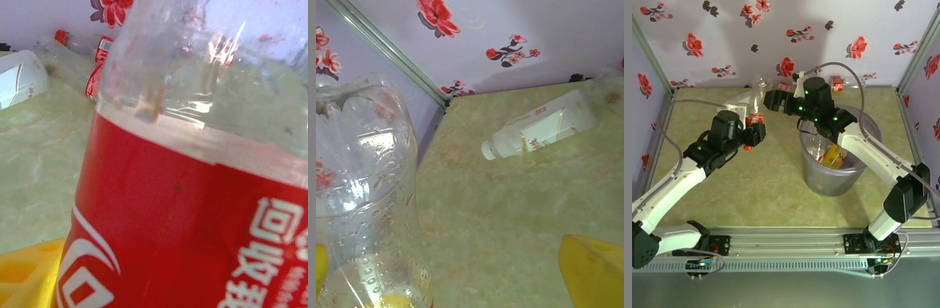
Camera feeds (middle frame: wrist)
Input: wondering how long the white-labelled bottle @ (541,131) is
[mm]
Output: My estimate is 199 mm.
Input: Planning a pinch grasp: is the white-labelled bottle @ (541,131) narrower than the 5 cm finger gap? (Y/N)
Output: N.
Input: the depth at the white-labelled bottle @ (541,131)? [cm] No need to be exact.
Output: 44 cm.
